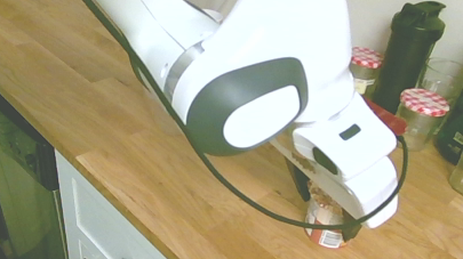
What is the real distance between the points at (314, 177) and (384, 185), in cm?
9.7
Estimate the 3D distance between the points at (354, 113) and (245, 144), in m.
0.127
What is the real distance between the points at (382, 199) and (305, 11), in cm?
19.9
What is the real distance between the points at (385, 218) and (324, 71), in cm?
17.2
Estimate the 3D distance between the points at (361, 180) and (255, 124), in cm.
13.0
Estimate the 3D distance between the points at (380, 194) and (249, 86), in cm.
18.1
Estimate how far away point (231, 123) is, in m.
0.353
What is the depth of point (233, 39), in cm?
35.3
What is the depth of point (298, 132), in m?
0.432
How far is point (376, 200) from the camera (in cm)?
43.0
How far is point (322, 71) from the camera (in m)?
0.379
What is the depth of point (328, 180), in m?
0.482
